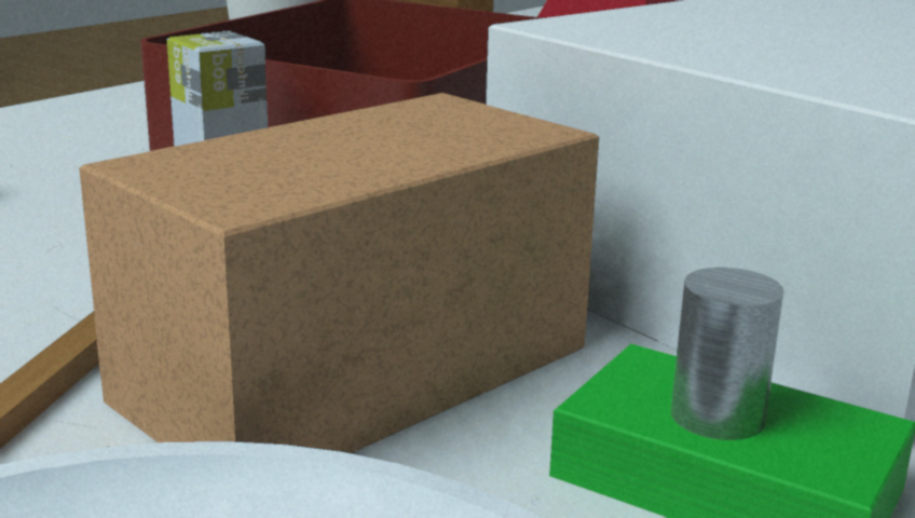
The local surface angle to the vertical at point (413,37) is 0 degrees.
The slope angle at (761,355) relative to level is 90 degrees.
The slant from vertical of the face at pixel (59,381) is 0 degrees.
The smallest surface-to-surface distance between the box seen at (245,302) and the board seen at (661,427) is 25 mm.
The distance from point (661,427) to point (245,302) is 85 mm.
